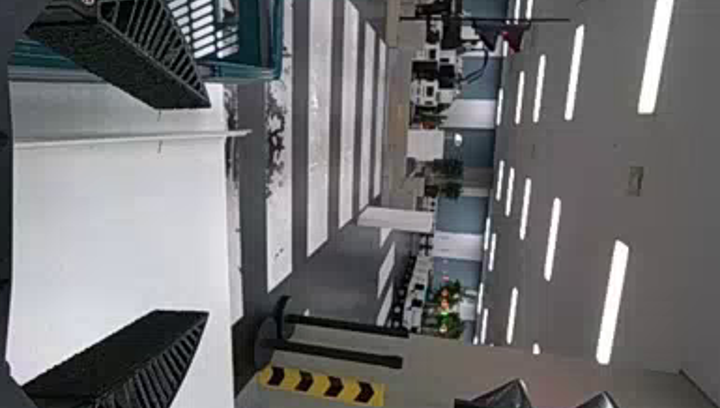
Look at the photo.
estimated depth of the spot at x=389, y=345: 2.98 m.
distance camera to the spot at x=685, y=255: 2.80 m.
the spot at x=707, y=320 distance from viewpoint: 2.51 m.
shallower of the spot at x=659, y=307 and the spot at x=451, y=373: The spot at x=451, y=373.
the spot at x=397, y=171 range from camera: 7.48 m.
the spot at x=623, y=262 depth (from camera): 3.69 m.
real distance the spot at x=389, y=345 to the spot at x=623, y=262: 2.34 m.
